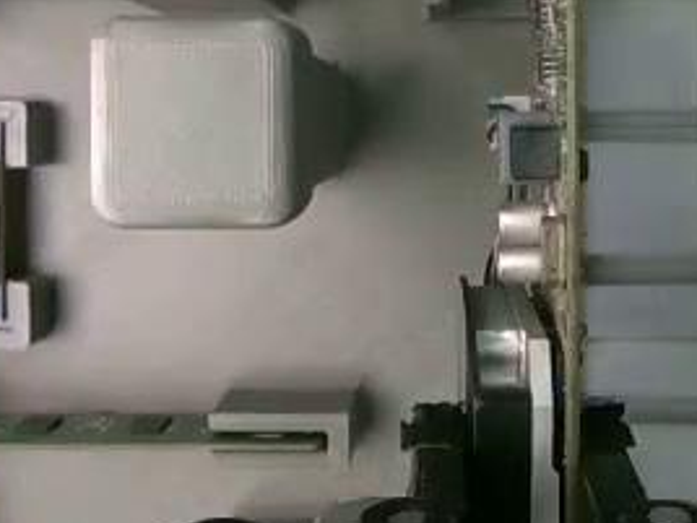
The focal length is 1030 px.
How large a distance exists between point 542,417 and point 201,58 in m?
0.067

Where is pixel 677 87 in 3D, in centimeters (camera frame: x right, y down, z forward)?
(9.1, -4.8, 27.2)

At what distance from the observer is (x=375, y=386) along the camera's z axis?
0.289 m

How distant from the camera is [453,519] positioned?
11.5 cm

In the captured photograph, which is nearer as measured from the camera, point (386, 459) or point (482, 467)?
point (482, 467)

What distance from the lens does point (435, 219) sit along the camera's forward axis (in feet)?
0.923

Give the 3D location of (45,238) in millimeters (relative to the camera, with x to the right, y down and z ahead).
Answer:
(-82, -7, 292)

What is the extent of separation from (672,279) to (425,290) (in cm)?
6.9

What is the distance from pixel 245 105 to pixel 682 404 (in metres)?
0.191

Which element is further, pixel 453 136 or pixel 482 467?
pixel 453 136

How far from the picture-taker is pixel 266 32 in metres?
0.139

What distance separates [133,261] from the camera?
0.955 ft

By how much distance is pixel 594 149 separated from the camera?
278 millimetres

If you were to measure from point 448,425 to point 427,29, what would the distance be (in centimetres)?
15.2

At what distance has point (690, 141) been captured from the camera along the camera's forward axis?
0.898 ft

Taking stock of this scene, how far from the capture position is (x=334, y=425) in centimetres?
26.6

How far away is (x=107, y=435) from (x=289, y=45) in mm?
165

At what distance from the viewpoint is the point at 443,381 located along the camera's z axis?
0.942ft

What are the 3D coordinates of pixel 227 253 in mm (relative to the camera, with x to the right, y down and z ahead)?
(-32, -3, 288)

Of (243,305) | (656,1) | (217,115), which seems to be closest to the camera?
(217,115)

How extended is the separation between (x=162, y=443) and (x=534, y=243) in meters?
0.145

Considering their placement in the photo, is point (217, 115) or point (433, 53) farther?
point (433, 53)

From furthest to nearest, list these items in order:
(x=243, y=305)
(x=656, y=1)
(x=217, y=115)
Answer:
(x=243, y=305), (x=656, y=1), (x=217, y=115)
